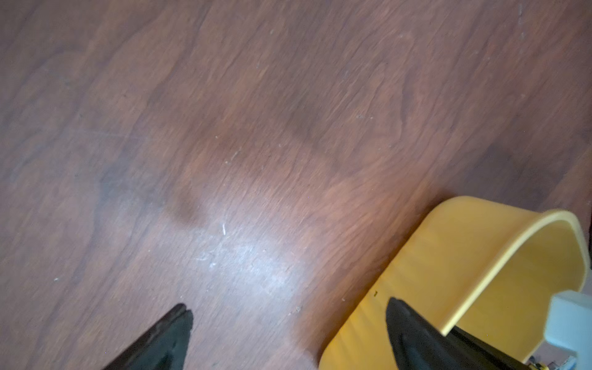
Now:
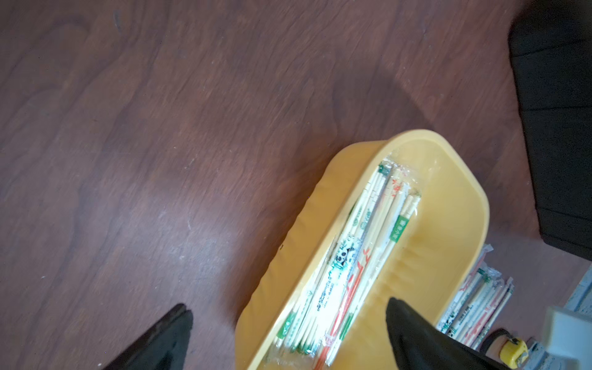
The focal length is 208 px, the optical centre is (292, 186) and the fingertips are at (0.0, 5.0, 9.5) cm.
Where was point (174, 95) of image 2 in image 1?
[221, 71]
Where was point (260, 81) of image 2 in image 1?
[324, 61]
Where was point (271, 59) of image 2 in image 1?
[340, 34]
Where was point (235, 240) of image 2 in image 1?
[273, 248]
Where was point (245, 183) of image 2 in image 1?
[291, 184]
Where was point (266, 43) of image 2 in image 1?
[338, 13]
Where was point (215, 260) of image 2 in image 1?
[248, 269]
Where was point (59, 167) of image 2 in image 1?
[79, 152]
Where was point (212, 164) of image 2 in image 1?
[258, 159]
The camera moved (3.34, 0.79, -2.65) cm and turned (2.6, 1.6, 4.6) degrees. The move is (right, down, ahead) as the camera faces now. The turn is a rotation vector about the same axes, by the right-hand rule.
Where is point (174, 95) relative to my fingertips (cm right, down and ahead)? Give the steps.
Match in image 1: (221, 71)
Lens distortion: small
Corrected for the turn = (221, 71) rotated by (-2.6, -1.6, -4.6) degrees = (208, 88)
Disparity in x = 208 − 174 = 34 px
Pixels from centre = 208 − 292 = -84 px
Depth = (focal length × move right − pixels from centre × move ahead) / disparity = (208 × 3.34 − (-84) × (-2.65)) / 34 = (694.72 − 222.6) / 34 = 472.12 / 34 = 13.9 cm
Right of the camera ≈ -8.0 cm
Down from the camera ≈ -5.7 cm
Offset = (right, down, depth) − fingertips = (-8.0, -5.7, 13.9) − (0.0, 5.0, 9.5) = (-8.0, -10.7, 4.4) cm
Would the fingertips close on that exact spot? no
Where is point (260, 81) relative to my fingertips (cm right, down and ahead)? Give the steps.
Match in image 1: (324, 61)
Lens distortion: small
Corrected for the turn = (324, 61) rotated by (-2.6, -1.6, -4.6) degrees = (308, 72)
Disparity in x = 308 − 260 = 48 px
Pixels from centre = 308 − 292 = 16 px
Depth = (focal length × move right − pixels from centre × move ahead) / disparity = (208 × 3.34 − 16 × (-2.65)) / 48 = (694.72 − (-42.4)) / 48 = 737.12 / 48 = 15.4 cm
Right of the camera ≈ -2.4 cm
Down from the camera ≈ -7.3 cm
Offset = (right, down, depth) − fingertips = (-2.4, -7.3, 15.4) − (0.0, 5.0, 9.5) = (-2.4, -12.3, 5.9) cm
Would the fingertips close on that exact spot? no
